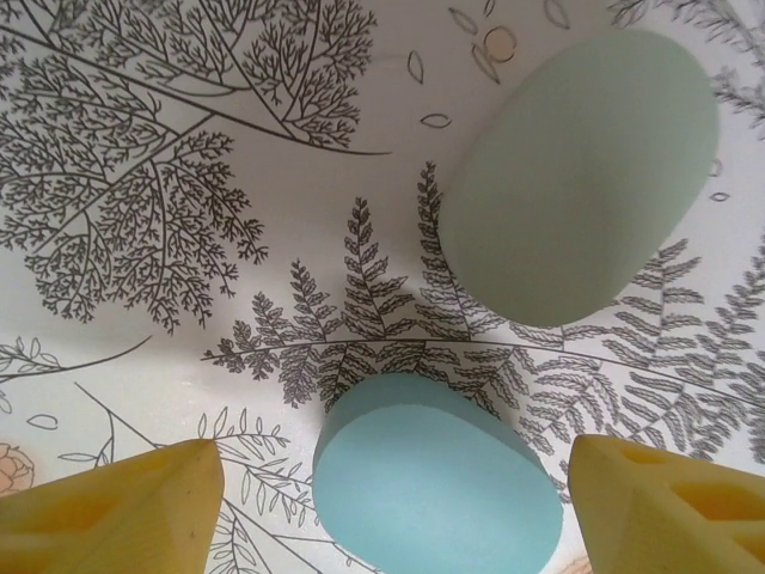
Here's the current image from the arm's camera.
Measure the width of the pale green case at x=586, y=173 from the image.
roughly 4.1 centimeters
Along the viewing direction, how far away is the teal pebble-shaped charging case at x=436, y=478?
9.8 centimeters or so.
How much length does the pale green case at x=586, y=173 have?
5.9 centimeters.
